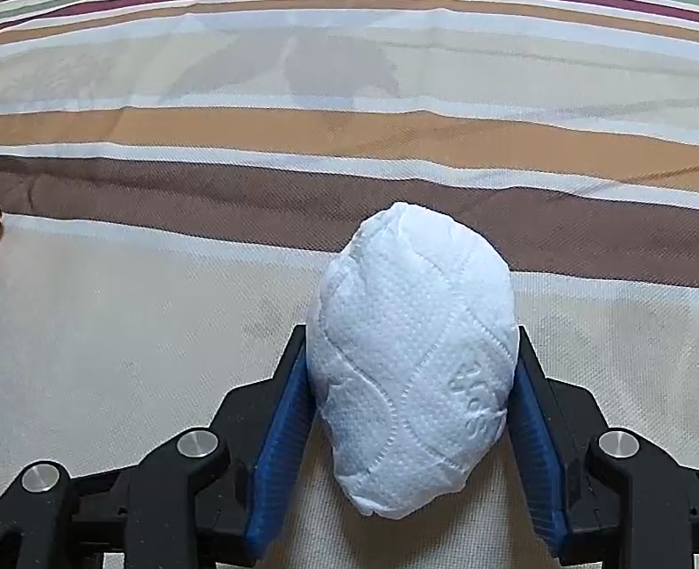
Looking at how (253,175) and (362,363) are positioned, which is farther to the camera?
(253,175)

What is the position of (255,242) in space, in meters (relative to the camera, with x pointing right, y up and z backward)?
(-0.027, 0.012, -0.156)

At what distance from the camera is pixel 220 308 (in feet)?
0.478

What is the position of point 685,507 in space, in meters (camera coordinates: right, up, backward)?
(0.045, -0.033, -0.061)

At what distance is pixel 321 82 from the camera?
0.195m

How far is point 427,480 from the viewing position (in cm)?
9.1

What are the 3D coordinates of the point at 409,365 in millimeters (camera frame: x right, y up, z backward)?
(10, -14, -92)

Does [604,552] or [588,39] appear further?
[588,39]

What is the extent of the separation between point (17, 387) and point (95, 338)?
0.031m

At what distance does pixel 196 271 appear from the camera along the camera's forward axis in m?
0.153

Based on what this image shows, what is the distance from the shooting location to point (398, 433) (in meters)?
0.091

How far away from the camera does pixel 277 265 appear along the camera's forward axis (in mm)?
151

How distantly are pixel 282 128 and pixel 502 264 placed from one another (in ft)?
0.354

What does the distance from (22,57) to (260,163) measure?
0.674 ft

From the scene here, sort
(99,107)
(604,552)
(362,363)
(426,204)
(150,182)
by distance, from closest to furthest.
(604,552) → (362,363) → (426,204) → (150,182) → (99,107)

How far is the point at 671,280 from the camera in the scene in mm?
130

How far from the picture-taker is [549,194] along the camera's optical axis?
151 millimetres

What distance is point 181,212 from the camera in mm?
167

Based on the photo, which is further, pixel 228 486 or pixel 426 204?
pixel 426 204

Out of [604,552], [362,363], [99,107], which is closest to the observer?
[604,552]

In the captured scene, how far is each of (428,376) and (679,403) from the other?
7.0 centimetres

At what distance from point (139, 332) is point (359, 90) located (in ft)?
0.376
